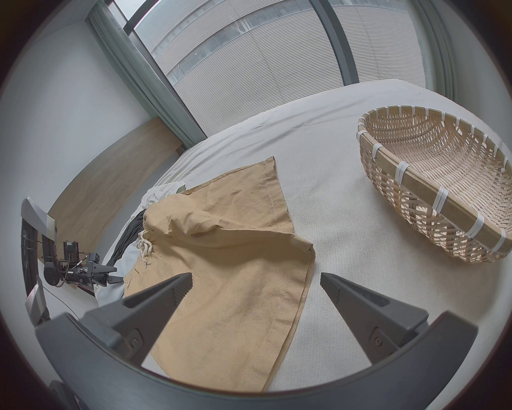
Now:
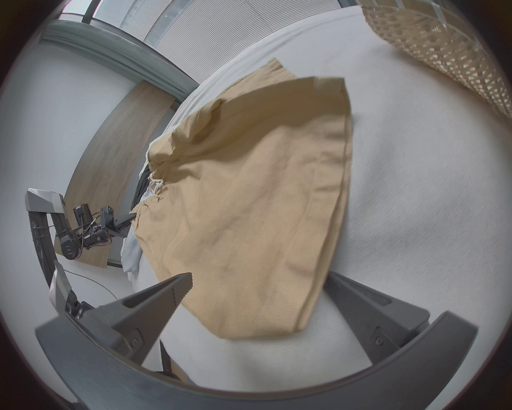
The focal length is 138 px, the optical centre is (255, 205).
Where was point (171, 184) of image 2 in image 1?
[162, 256]
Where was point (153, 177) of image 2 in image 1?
[143, 236]
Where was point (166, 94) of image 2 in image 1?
[175, 137]
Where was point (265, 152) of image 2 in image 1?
[246, 276]
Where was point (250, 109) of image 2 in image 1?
[239, 237]
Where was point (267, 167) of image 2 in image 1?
[245, 291]
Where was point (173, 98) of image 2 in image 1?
[180, 143]
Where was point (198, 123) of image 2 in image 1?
[196, 229]
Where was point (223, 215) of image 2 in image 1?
[208, 316]
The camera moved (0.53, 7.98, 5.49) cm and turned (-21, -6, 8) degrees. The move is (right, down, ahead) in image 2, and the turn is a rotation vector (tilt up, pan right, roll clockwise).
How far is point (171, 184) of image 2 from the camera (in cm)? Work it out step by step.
Match in image 1: (162, 256)
Lens distortion: too large to triangulate
Depth by eye ≈ 27.6 cm
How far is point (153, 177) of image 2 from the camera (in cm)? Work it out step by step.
Match in image 1: (143, 236)
Lens distortion: too large to triangulate
Depth by eye ≈ 33.0 cm
